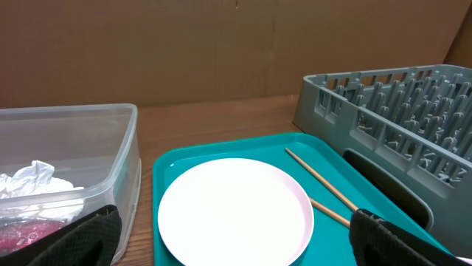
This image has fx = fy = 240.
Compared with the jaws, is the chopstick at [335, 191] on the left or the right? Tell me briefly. The chopstick at [335, 191]? right.
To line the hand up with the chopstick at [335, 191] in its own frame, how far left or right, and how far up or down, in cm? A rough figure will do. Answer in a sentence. Aligning the claw with the chopstick at [335, 191] in gripper coordinates takes 14 centimetres right and 15 centimetres down.
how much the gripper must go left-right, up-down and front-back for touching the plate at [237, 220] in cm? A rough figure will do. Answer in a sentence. The plate at [237, 220] is 0 centimetres right, 15 centimetres down and 15 centimetres forward.
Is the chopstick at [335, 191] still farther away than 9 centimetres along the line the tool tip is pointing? Yes
